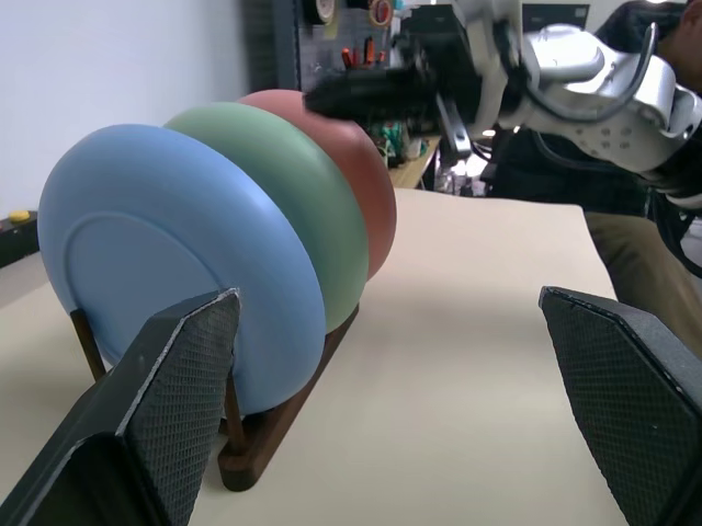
Point [293, 459] has a depth from the camera of 265 mm.
Between point [629, 365] and point [245, 439], the nearer to the camera turns out to be point [629, 365].
The image puts point [597, 403] at a depth of 80 mm.
Relative to the camera, point [237, 279] sits at a depth of 206 mm.
Seen from the camera, point [171, 456] lies at a depth of 66 mm.
Along the camera's viewing axis, point [128, 396] is 60 mm out.
